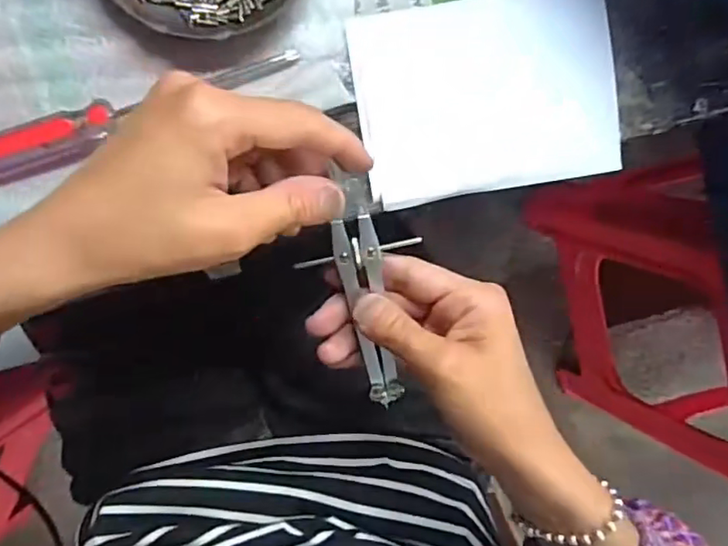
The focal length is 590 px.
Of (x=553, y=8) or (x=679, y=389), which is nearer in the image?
(x=553, y=8)

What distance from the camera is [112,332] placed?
17.71 inches

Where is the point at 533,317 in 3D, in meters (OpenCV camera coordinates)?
(0.271, 0.071, 0.945)

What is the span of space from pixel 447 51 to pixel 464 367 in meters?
0.166

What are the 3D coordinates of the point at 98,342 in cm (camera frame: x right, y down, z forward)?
(-20.5, 5.3, 45.0)

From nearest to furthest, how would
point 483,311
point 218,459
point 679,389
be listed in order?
point 483,311 → point 218,459 → point 679,389

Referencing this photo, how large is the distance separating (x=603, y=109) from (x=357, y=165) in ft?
0.472

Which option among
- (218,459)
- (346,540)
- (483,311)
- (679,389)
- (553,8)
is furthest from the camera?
(679,389)

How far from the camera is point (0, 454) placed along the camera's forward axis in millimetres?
775

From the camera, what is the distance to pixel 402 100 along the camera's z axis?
1.030 ft

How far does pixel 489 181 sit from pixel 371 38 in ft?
0.320

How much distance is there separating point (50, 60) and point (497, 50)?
231 mm

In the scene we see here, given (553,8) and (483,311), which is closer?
(483,311)

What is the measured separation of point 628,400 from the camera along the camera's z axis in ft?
2.529

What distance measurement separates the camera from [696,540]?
0.325 meters

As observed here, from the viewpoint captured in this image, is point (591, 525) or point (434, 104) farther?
point (434, 104)

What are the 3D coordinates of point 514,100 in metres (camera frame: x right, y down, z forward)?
(0.080, -0.092, 0.316)

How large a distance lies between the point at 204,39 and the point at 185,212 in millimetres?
122

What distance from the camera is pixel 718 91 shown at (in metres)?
0.309

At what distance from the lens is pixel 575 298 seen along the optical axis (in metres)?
0.832

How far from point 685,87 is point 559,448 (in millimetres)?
198

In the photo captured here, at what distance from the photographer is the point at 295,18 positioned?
0.300 meters

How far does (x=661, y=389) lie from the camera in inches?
38.75
